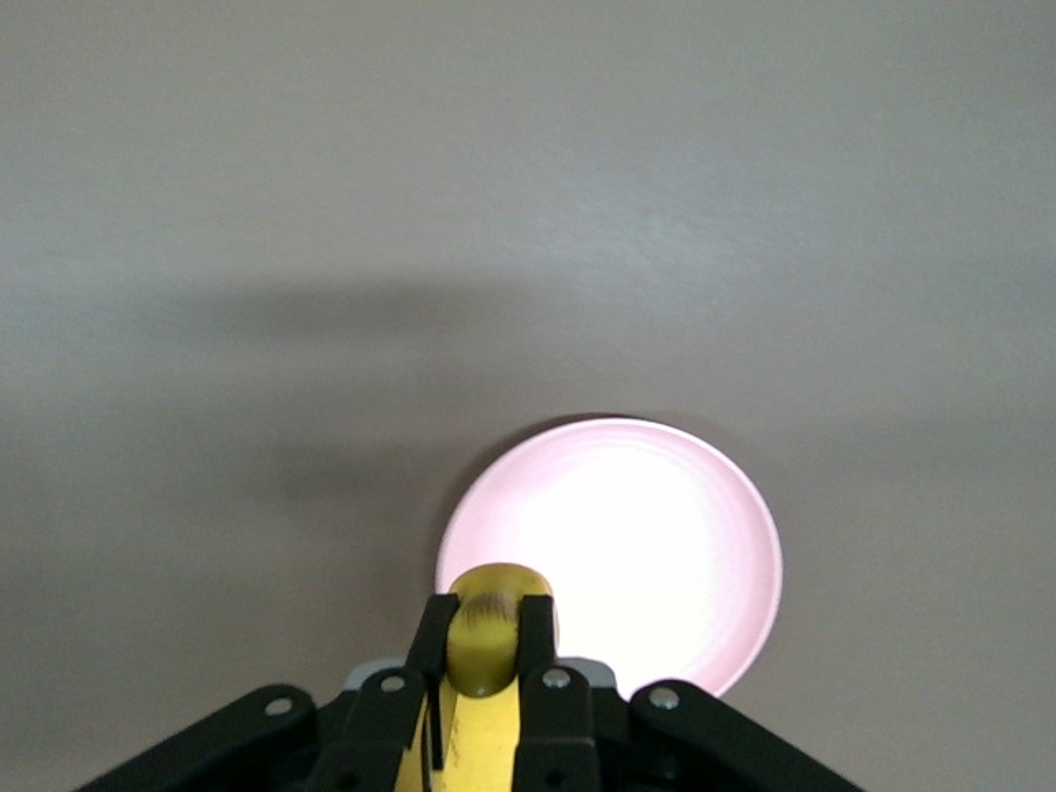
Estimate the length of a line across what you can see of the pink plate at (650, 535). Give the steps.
True span ≈ 18.9 cm
Opposite edges: (488, 469), (769, 628)
Apparent span = √((769 − 488)² + (628 − 469)²) = 323 px
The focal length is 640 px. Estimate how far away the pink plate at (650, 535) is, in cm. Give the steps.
Distance = focal length × true span ÷ apparent span = 640 × 18.9 ÷ 323 = 37.4 cm
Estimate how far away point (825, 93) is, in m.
0.345
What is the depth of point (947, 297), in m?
0.364
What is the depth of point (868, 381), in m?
0.371
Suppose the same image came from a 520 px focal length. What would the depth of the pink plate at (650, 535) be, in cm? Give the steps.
Distance = focal length × true span ÷ apparent span = 520 × 18.9 ÷ 323 = 30.4 cm
